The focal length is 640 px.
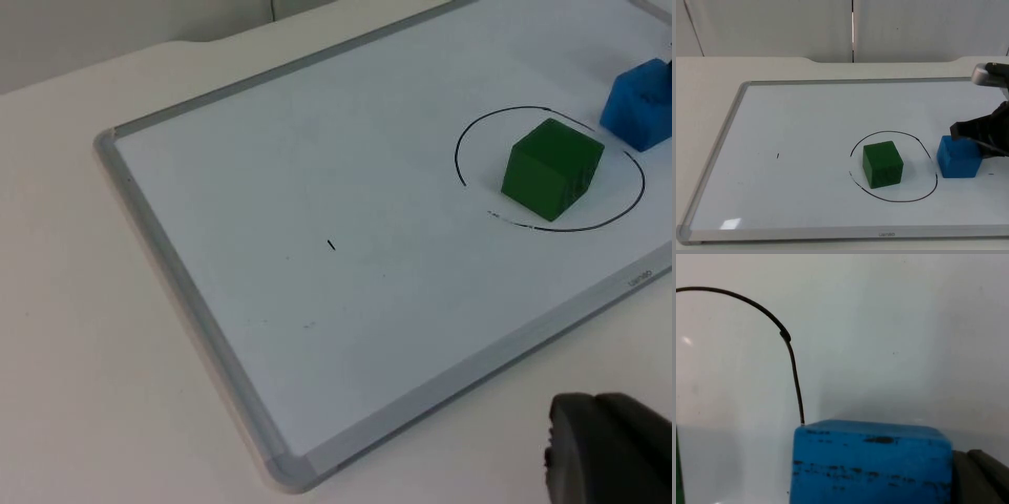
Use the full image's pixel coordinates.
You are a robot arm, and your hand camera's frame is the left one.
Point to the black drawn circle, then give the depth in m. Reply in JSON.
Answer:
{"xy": [459, 158], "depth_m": 0.564}

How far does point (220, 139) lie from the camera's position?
59.3 cm

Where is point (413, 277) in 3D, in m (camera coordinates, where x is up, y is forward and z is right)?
(-0.010, 0.482, 0.054)

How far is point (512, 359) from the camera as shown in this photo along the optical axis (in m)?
0.435

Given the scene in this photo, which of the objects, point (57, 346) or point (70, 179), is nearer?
point (57, 346)

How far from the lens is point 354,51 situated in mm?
676

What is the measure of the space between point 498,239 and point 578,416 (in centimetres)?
40.7

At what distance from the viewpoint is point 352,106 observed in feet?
2.020

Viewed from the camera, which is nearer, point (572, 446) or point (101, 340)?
point (572, 446)

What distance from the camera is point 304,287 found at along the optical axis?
1.577 feet

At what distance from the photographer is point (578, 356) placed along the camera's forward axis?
1.430 feet

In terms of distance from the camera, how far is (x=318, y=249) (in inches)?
19.85

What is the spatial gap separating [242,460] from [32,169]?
13.68 inches

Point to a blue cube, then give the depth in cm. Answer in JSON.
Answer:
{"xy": [643, 102], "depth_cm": 54.5}

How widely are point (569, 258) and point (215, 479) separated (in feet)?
0.976

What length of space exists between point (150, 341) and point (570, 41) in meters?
0.513

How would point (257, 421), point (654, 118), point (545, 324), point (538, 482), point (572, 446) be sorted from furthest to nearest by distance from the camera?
point (654, 118)
point (545, 324)
point (257, 421)
point (538, 482)
point (572, 446)

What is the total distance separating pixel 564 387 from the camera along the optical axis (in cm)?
42.1

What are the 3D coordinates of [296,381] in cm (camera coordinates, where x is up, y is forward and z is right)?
(-7.9, 43.0, -3.0)

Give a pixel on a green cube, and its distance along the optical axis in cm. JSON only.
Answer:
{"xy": [551, 168], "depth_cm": 48.2}
